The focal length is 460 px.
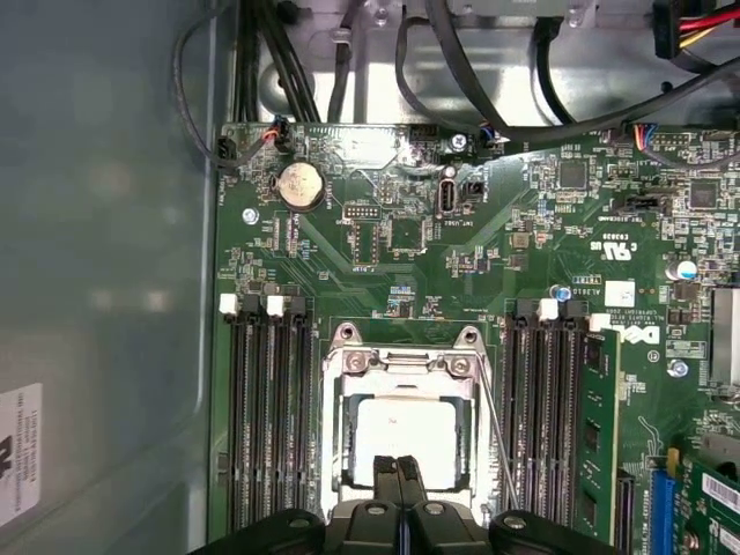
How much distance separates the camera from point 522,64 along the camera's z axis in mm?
219

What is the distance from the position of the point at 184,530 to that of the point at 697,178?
27.8 cm

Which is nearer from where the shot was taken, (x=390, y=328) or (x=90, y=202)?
(x=90, y=202)

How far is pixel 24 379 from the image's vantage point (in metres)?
0.11

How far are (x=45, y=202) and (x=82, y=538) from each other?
0.10 metres

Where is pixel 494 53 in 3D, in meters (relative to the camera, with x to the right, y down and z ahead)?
(0.060, -0.111, 0.220)

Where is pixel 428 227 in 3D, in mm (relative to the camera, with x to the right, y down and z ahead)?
(26, -25, 208)

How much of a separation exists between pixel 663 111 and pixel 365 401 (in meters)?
0.19

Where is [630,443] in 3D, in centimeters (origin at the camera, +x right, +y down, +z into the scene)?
(11.7, 7.2, 20.4)

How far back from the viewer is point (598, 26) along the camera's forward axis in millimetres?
218

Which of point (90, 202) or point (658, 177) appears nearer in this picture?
point (90, 202)

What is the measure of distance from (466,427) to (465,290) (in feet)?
0.20

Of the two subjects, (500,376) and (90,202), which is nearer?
(90,202)

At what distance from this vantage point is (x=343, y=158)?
211 millimetres

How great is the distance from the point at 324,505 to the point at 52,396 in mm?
128

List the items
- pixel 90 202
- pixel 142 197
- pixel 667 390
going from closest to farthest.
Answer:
pixel 90 202 → pixel 142 197 → pixel 667 390

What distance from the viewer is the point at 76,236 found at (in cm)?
12.2

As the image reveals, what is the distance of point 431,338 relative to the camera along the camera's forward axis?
0.681 ft

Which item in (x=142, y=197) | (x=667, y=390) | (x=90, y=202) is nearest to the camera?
(x=90, y=202)

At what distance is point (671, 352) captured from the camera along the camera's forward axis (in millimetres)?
203

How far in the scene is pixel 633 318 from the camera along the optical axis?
0.20m

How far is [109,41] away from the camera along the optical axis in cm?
13.2

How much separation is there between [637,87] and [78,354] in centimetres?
25.4
